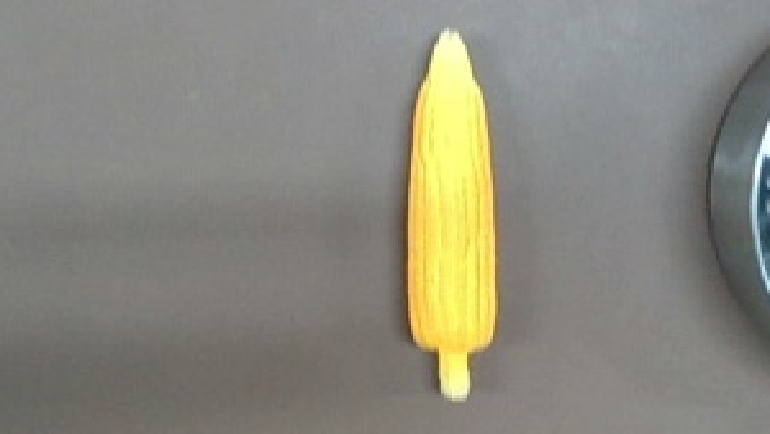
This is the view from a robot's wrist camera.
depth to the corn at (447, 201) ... 0.541 meters.
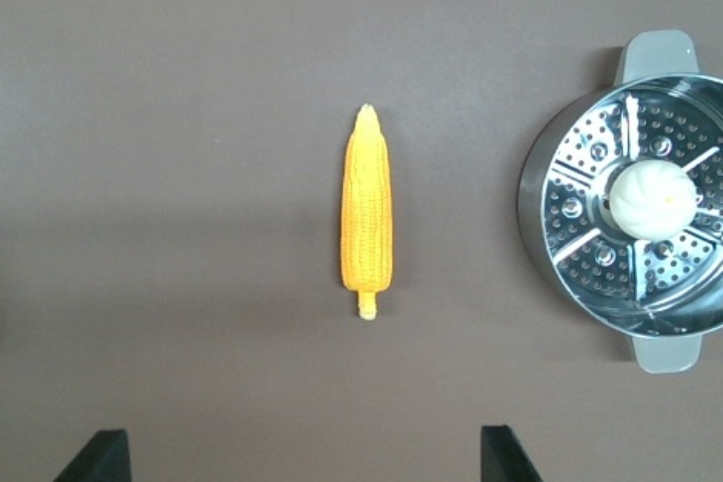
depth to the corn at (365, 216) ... 0.556 meters.
